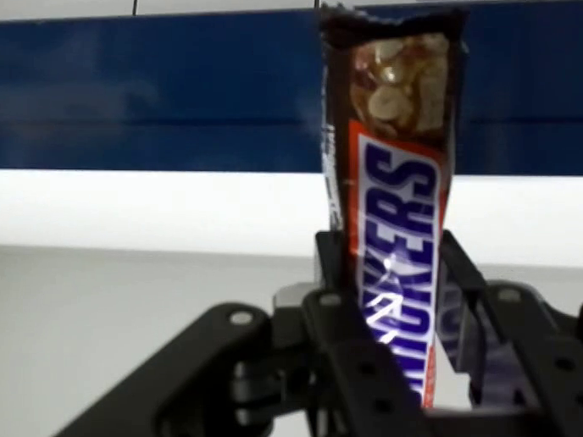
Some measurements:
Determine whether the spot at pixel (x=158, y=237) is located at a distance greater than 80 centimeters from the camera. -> No.
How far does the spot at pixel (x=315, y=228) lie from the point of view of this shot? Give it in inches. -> 14.4 inches.
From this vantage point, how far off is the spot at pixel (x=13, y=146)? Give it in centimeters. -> 27.1 centimeters.
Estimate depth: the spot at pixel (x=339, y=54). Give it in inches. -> 5.2 inches.
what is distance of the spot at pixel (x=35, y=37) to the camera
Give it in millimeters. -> 281 millimeters.
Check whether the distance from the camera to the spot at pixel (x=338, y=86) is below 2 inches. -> No.
